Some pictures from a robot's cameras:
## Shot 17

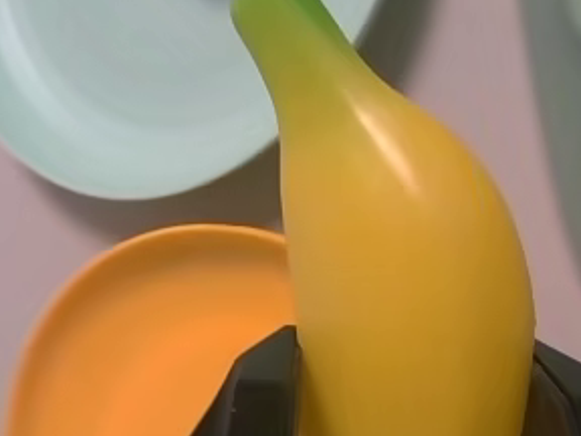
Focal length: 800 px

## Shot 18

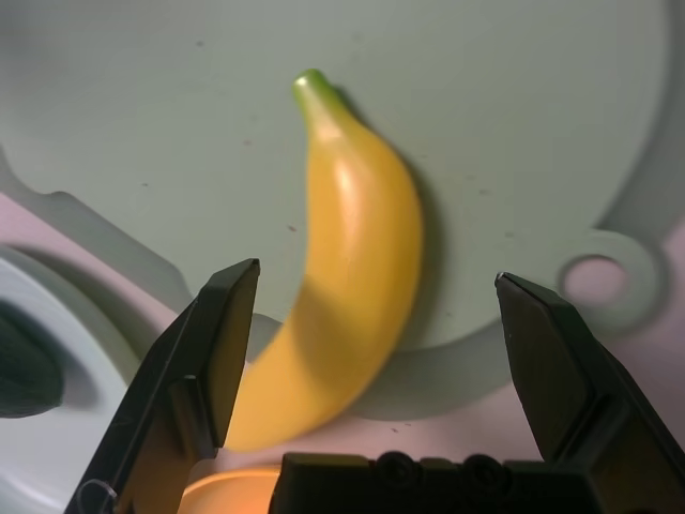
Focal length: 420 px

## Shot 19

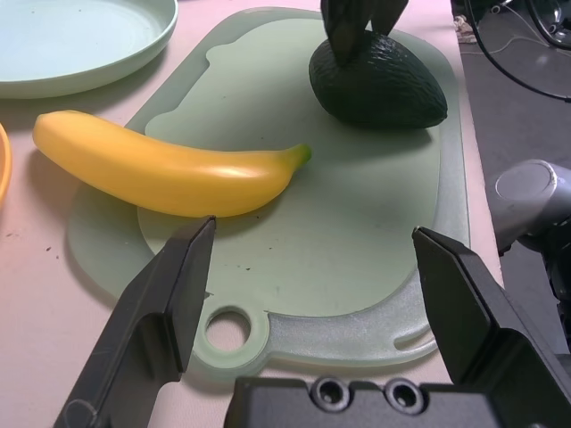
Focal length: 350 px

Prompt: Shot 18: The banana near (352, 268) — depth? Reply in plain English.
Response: Approximately 12.7 cm.

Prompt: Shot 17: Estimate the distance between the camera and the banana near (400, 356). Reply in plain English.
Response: It's roughly 10.7 cm from the lens.

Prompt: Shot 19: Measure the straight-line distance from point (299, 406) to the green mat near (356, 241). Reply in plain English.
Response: ~13.4 cm

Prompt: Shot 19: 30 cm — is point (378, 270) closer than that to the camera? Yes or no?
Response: yes

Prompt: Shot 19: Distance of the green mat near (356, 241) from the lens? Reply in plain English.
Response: About 18.3 cm from the camera.

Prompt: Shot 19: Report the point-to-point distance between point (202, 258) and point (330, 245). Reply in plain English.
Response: About 8.5 cm.

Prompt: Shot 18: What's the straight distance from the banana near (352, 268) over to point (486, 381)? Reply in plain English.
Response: Roughly 7.3 cm.

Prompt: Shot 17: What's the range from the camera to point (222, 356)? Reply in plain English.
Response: About 26.4 cm from the camera.

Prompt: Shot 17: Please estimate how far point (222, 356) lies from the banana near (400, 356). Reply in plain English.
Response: Close to 16.4 cm.

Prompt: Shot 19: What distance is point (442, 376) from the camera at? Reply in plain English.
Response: About 14.8 cm from the camera.

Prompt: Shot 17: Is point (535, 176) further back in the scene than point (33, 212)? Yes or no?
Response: no

